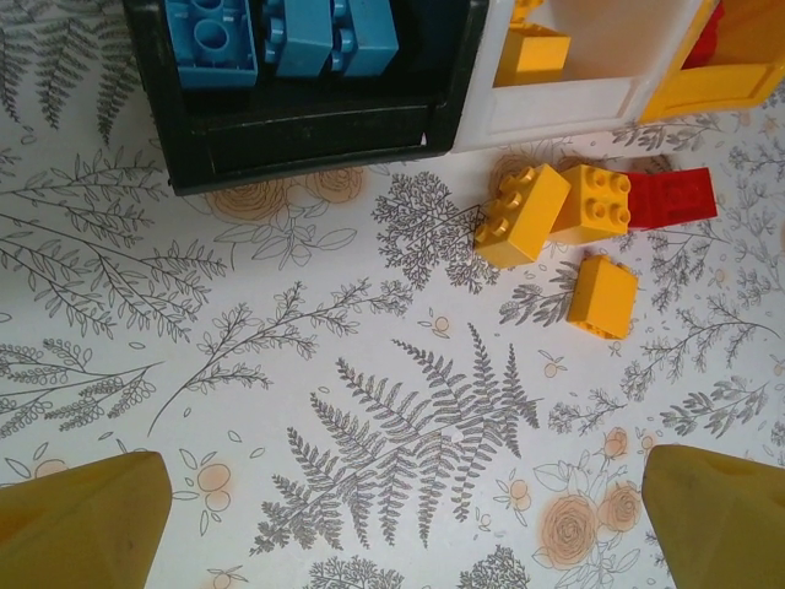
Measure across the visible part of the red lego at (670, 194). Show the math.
Actual size: about 3.2 cm
Endpoints: (669, 173), (673, 225)
Size in pixels = sqrt((673 - 669)^2 + (225 - 173)^2) = 52 px
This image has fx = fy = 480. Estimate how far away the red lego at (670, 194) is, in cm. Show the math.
Depth = focal length * actual size / size in pixels = 480 * 3.2 / 52 = 29.5 cm
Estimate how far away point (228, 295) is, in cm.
20.7
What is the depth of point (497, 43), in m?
0.187
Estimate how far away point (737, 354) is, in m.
0.332
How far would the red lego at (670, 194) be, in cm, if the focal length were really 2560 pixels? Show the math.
Depth = focal length * actual size / size in pixels = 2560 * 3.2 / 52 = 157.5 cm
